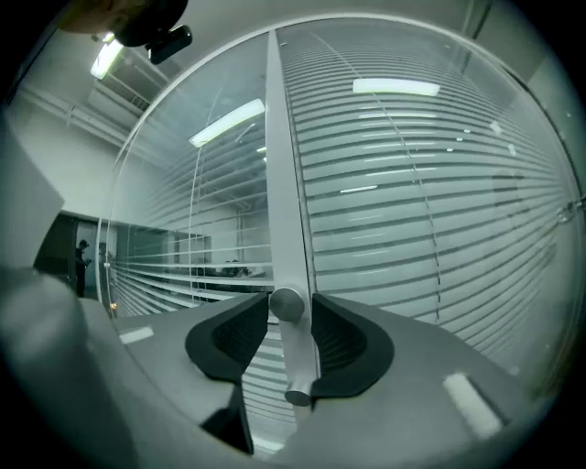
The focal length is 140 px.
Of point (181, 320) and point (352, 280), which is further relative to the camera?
point (352, 280)

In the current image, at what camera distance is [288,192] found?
0.403 ft

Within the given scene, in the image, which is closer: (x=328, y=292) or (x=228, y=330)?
(x=228, y=330)

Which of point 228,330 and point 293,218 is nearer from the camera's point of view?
point 228,330

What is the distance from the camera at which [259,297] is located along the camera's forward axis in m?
0.09

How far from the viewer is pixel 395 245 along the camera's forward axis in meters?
0.12

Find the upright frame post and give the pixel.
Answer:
(285, 166)

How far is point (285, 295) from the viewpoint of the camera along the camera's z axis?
0.10 metres

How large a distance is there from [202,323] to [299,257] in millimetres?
86

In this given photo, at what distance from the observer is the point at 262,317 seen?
0.09 metres

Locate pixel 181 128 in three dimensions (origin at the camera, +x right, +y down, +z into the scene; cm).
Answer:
(-31.6, -29.1, 27.0)

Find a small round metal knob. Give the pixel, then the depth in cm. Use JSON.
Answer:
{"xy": [286, 305], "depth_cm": 10.3}

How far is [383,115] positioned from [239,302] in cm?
25.8

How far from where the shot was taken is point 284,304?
0.10 m

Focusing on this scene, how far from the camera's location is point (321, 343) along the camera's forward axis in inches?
3.03

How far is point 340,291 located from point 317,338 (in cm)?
5.7

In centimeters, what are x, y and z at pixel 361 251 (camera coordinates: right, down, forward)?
(6.7, 1.9, 12.8)

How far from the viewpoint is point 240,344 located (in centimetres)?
6.4

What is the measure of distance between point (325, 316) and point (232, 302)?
5.8cm
